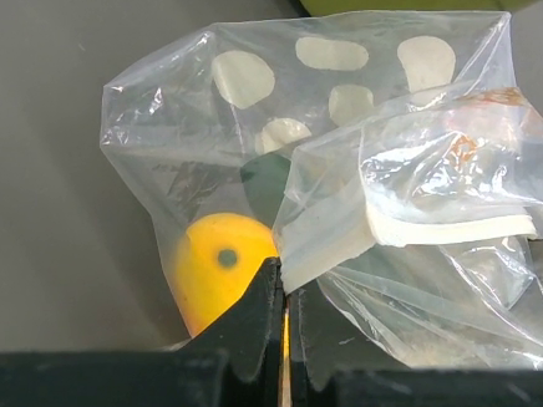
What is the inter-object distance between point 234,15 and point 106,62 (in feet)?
0.31

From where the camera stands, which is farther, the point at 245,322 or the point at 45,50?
the point at 45,50

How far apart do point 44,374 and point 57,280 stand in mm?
227

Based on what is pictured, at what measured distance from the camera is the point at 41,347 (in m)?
0.23

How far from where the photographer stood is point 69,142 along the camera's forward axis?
255 mm

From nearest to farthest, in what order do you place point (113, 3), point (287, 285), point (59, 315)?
point (287, 285), point (59, 315), point (113, 3)

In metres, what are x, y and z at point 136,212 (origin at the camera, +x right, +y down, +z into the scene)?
(-0.073, 0.005, 0.267)

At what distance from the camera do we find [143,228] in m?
0.27

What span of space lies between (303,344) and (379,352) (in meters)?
0.01

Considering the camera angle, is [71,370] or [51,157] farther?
[51,157]

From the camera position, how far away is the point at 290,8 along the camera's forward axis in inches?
13.72

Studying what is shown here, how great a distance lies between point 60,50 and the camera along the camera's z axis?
26.1 cm

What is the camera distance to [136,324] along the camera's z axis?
0.26 meters

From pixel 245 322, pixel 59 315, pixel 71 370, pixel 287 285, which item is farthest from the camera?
pixel 59 315

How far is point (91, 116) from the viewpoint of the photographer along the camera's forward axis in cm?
26.3

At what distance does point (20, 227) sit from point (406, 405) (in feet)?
0.80

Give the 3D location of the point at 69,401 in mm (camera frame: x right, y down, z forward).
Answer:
(-14, 13, 32)

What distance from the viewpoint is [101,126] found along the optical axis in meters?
0.26

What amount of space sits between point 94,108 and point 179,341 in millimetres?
135

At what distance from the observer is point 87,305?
24.5 centimetres

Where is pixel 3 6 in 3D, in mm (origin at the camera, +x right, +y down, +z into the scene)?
(-137, -101, 250)

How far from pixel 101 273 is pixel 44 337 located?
1.58 inches
